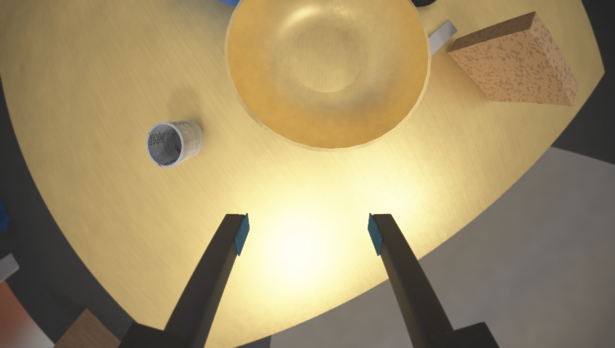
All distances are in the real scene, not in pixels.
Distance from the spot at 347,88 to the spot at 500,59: 0.152 meters
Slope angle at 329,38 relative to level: 0°
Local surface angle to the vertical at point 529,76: 0°
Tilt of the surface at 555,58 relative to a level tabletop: 0°
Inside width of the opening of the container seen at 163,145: 0.036 meters
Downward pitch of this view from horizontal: 75°
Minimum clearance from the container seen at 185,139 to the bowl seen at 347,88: 0.058 meters
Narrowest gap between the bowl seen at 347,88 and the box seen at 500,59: 0.053 meters
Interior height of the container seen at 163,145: 0.045 meters
